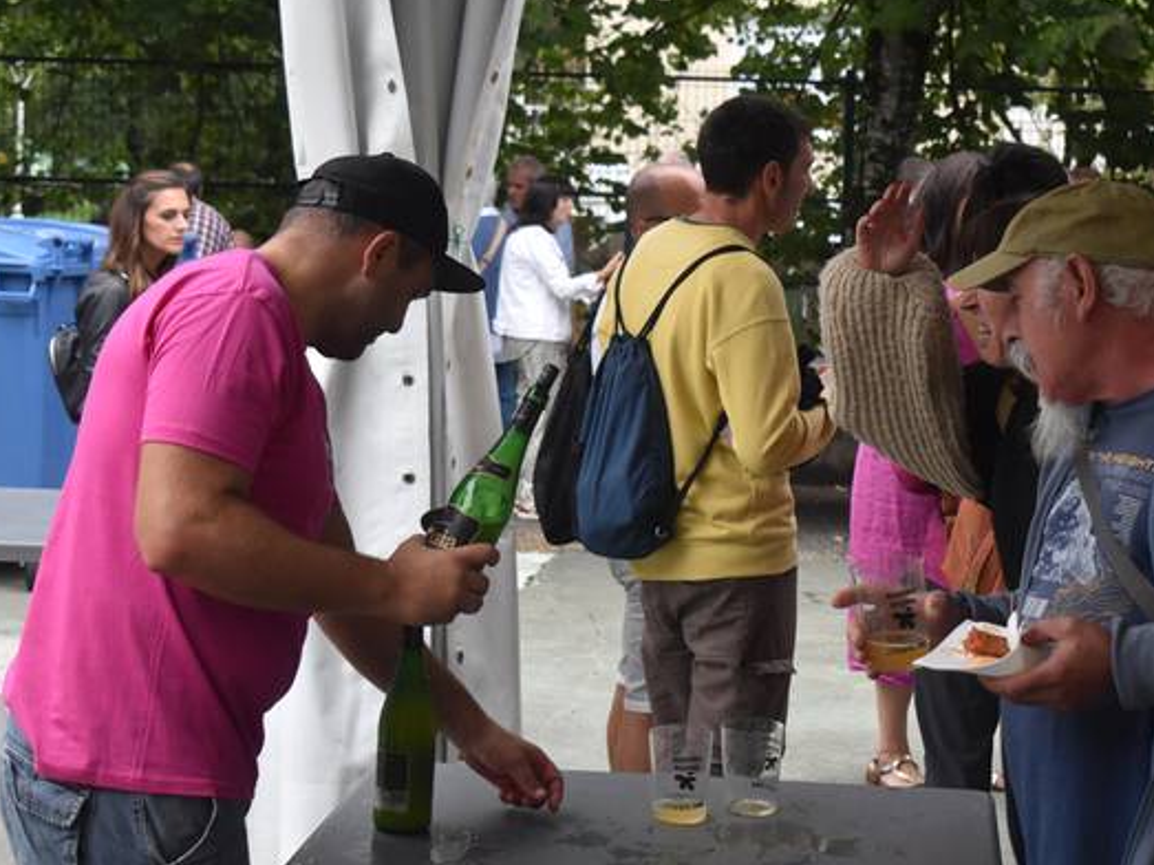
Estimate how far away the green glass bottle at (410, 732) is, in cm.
295.5
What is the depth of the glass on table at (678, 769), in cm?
300.4
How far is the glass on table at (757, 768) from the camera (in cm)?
302.9
